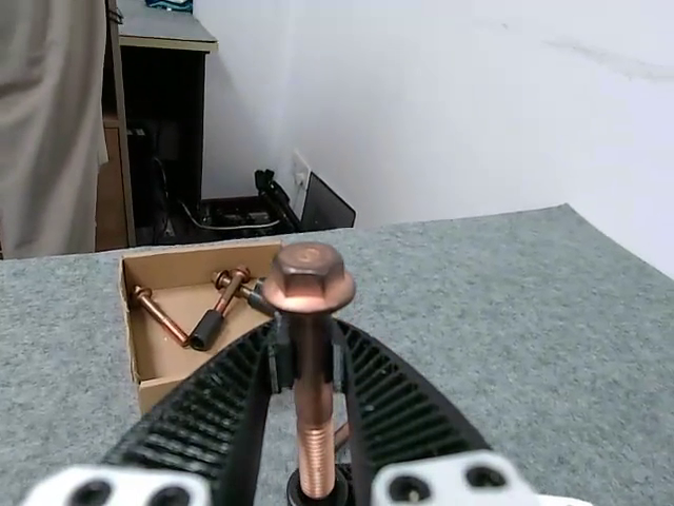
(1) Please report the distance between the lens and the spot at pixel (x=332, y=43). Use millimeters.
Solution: 1482 mm
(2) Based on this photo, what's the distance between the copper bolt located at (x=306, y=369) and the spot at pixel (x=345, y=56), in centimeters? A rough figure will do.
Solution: 142 cm
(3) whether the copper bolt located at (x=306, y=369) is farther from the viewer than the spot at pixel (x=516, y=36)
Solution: no
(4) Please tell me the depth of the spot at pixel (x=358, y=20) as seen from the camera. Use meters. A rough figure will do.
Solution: 1.33 m
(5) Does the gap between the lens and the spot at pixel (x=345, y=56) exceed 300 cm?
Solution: no
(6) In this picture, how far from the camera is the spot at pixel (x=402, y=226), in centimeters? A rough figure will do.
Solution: 67 cm
